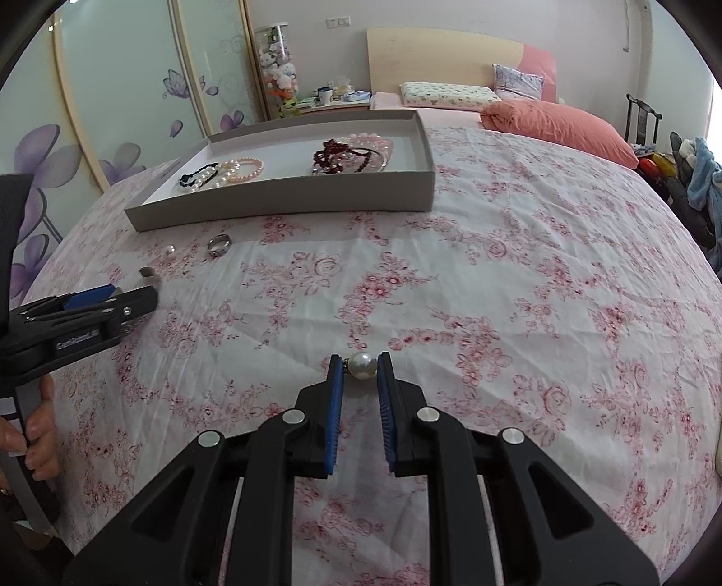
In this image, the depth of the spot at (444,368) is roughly 125 millimetres.
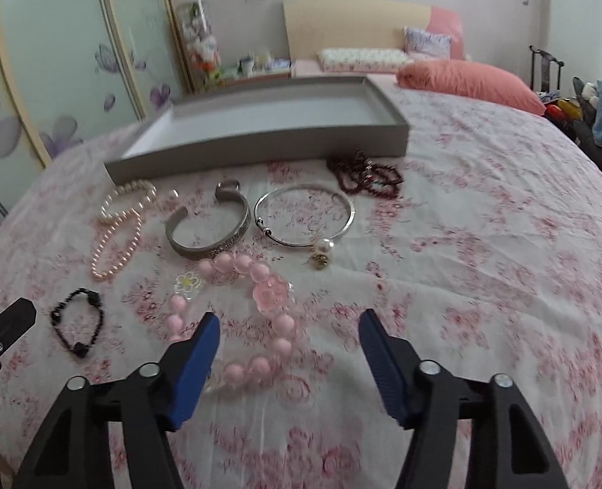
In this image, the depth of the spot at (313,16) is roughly 1507 millimetres.
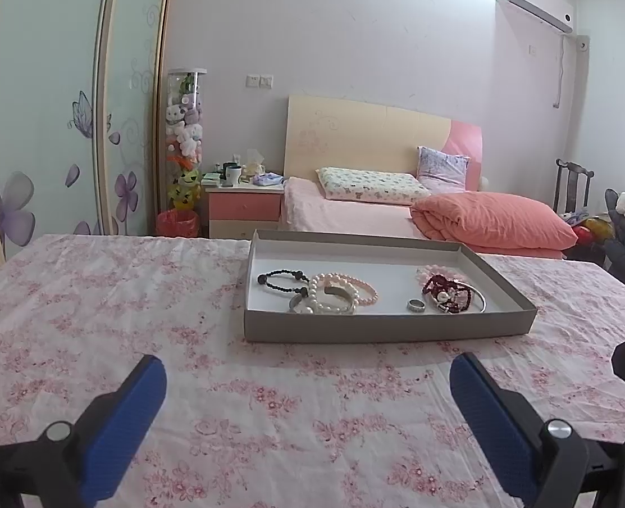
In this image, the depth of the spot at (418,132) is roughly 2279 millimetres.
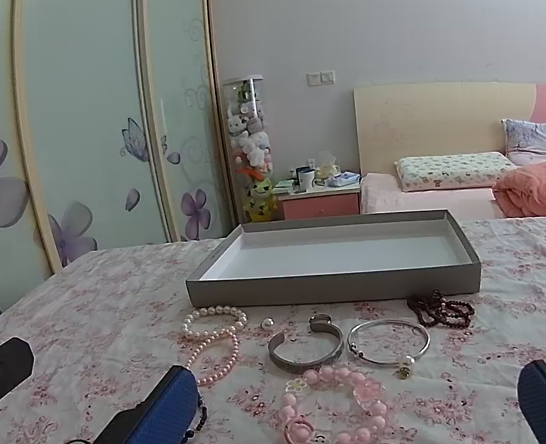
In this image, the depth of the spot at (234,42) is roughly 2381 millimetres.
